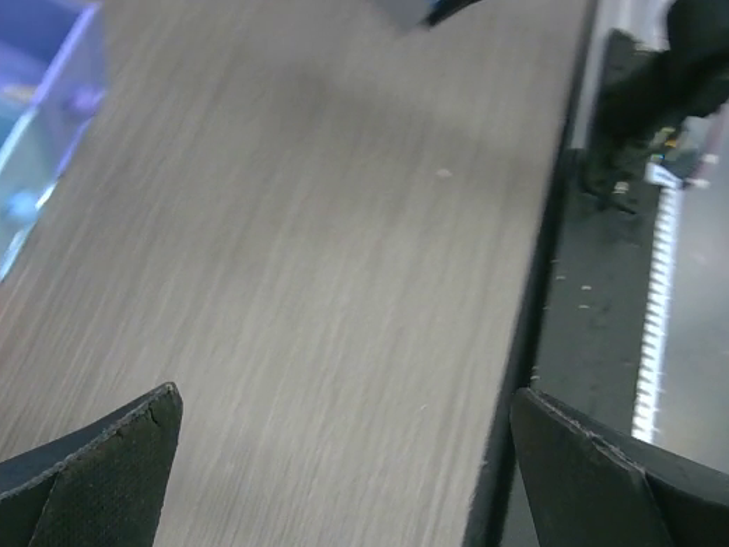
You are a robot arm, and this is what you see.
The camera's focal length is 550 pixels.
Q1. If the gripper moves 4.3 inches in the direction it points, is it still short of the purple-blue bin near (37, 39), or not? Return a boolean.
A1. true

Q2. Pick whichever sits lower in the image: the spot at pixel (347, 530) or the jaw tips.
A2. The spot at pixel (347, 530) is lower in the image.

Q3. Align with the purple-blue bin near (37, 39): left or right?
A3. Should be left.

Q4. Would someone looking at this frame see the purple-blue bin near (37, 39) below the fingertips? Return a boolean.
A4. False.

